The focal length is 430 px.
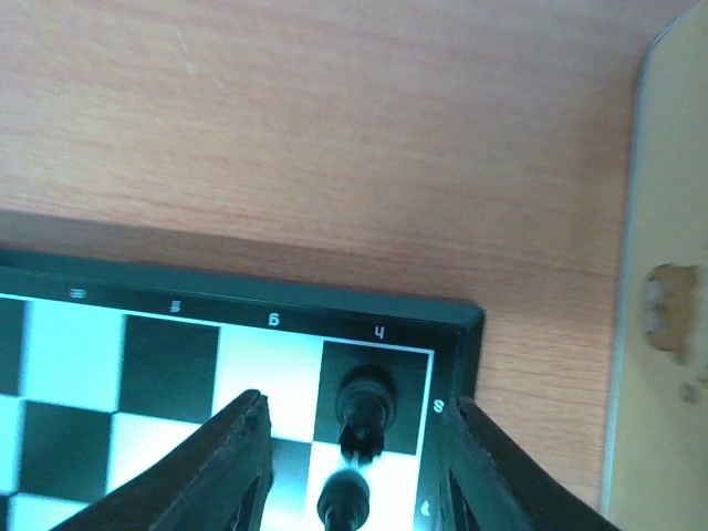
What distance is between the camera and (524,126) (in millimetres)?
139

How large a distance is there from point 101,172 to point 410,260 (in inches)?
4.39

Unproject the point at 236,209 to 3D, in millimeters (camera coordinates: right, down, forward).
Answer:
(-40, -18, 147)

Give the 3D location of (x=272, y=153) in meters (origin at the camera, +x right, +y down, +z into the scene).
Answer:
(-0.027, -0.037, 0.145)

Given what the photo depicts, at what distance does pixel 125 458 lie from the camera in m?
0.136

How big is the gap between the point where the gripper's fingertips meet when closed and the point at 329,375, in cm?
3.6

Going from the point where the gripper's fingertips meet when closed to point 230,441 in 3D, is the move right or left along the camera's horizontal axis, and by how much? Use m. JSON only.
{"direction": "left", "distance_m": 0.021}

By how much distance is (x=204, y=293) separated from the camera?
0.132 metres

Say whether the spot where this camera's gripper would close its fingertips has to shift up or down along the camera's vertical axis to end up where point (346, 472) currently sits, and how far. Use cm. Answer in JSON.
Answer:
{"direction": "down", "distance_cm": 3.1}

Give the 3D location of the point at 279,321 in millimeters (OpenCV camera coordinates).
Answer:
(-22, 17, 130)

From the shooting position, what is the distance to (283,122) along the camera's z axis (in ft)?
0.474

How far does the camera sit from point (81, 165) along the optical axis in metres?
0.150

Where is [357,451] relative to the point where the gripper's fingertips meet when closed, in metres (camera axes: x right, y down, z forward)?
(0.000, 0.012, 0.007)

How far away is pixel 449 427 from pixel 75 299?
0.119 m

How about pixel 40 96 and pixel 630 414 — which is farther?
pixel 40 96

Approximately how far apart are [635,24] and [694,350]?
0.333 feet

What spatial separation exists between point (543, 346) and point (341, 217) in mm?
79

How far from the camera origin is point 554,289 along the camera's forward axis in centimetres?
14.0

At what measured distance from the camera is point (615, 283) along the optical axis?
139 mm

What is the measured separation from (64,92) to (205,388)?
114 millimetres

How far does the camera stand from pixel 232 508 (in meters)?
0.077

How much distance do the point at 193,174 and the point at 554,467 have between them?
0.157m

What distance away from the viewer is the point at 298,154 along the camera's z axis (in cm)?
14.5
